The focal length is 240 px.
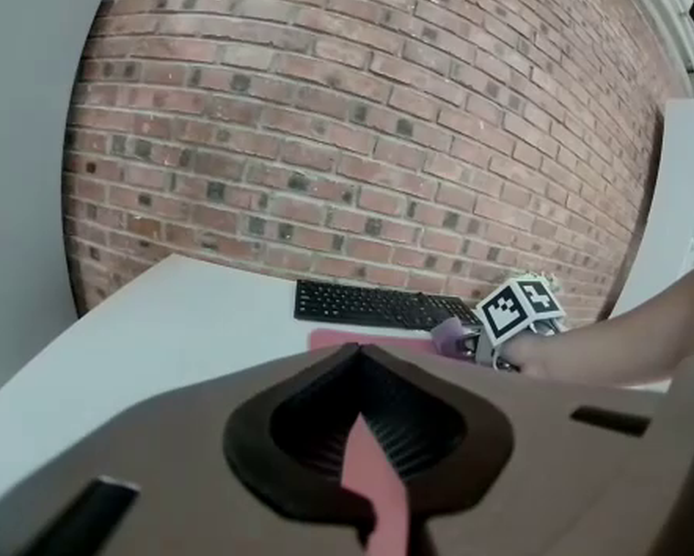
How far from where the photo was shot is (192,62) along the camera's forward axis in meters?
0.32

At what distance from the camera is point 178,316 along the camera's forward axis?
1.131 feet

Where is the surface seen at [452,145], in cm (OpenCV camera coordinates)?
(24.9, -30.4, 46.4)

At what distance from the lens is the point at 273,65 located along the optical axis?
34.7 centimetres

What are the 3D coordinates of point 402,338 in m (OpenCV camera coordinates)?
(0.107, 0.119, 0.457)

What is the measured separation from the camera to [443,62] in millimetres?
369

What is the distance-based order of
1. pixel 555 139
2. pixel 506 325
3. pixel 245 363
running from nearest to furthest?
pixel 506 325 → pixel 245 363 → pixel 555 139

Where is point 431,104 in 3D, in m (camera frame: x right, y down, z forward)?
(0.187, -0.379, 0.416)

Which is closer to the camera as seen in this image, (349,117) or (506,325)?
(506,325)

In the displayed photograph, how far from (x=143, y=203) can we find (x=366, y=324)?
57.0 cm

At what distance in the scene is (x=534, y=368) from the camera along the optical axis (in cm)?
23.8

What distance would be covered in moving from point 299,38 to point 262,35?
0.08m

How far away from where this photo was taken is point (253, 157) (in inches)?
17.01

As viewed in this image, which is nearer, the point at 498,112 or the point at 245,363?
the point at 245,363

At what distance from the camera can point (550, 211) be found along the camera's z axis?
580 mm

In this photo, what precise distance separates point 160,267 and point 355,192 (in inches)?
17.81

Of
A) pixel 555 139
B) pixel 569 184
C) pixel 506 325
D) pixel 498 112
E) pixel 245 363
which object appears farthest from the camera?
pixel 569 184

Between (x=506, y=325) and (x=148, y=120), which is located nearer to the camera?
(x=506, y=325)

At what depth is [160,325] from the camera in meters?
0.31

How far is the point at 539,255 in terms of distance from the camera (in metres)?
0.65

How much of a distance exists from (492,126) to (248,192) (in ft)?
1.99

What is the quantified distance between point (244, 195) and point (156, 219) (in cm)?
23.1

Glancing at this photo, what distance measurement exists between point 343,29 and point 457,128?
34.1 centimetres
